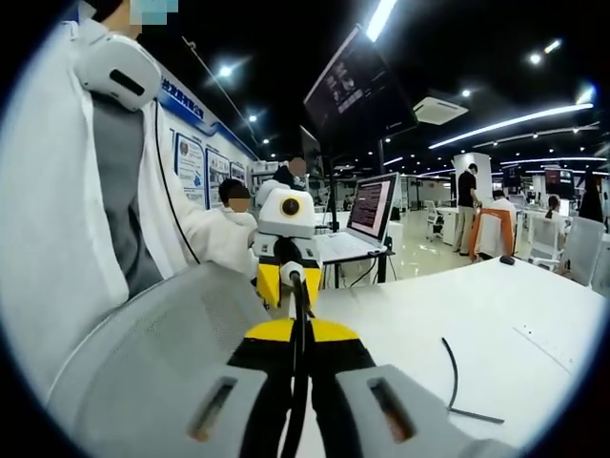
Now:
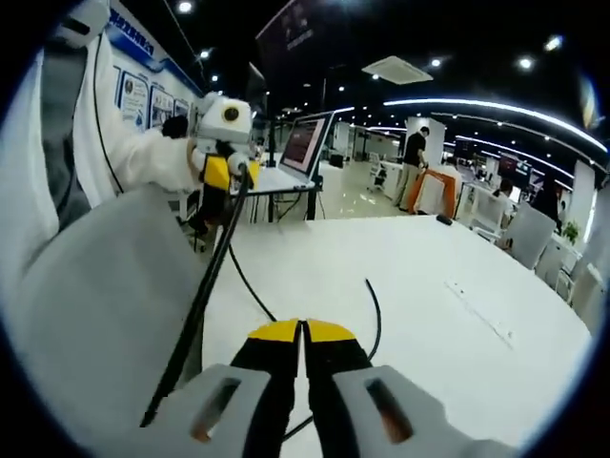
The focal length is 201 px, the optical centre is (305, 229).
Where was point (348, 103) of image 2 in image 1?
[396, 153]
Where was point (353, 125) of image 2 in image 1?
[404, 175]
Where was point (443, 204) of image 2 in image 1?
[502, 241]
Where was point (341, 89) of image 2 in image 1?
[388, 140]
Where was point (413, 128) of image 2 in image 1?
[461, 167]
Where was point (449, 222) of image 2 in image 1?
[512, 262]
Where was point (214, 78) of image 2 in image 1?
[266, 141]
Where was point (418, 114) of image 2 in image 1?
[463, 151]
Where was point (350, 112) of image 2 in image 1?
[399, 162]
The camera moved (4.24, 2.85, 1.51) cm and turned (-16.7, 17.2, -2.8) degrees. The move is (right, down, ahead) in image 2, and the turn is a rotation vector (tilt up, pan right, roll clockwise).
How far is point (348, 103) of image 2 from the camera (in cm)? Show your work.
In image 1: (396, 153)
Lens distortion: too large to triangulate
Estimated depth ≈ 453.3 cm
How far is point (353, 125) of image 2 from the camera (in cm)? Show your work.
In image 1: (404, 175)
Lens distortion: too large to triangulate
Estimated depth ≈ 506.4 cm
